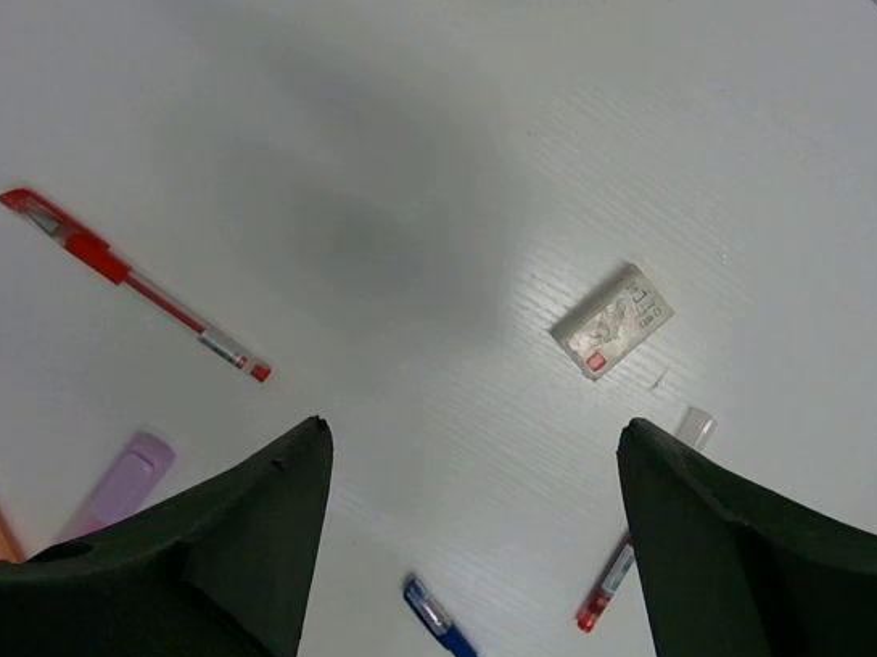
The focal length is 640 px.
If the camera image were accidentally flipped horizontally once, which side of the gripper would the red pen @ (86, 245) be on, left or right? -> right
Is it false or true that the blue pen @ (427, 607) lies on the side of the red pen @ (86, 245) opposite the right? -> false
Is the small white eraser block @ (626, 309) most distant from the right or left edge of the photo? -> left
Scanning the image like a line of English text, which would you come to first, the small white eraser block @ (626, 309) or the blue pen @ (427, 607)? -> the blue pen
